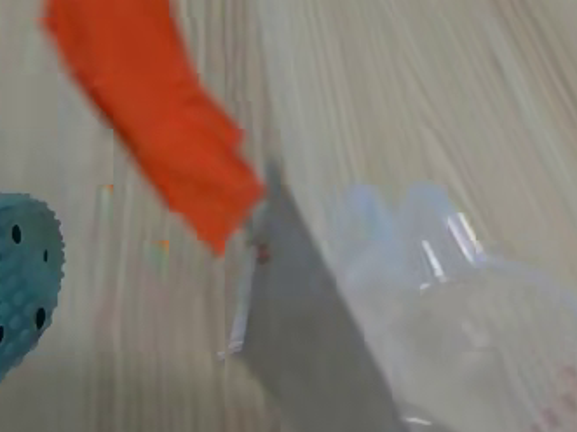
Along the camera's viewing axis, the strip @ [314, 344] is 0.14 m out.
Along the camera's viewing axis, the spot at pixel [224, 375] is 0.25 m out.
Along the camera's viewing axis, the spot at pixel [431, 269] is 0.19 m out.
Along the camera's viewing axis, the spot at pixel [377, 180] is 0.32 m out.
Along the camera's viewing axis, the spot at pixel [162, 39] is 0.10 m out.
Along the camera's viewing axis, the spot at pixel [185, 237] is 0.28 m out.
